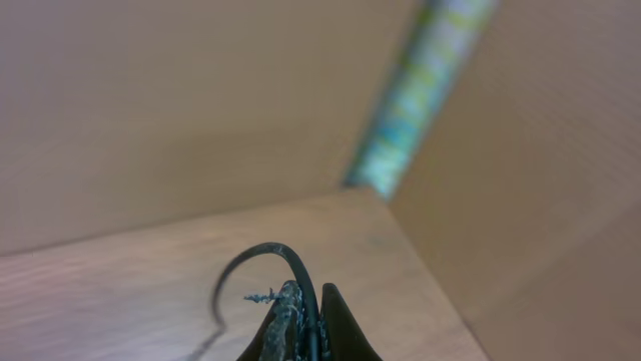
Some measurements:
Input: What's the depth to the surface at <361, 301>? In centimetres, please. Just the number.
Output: 42.0
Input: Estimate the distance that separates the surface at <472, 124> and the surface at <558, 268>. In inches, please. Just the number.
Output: 6.9
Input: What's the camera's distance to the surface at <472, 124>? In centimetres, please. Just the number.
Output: 38.5
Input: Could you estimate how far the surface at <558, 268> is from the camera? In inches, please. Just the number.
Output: 12.7
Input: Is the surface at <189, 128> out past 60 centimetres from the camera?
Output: No
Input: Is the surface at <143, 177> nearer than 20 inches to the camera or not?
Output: Yes
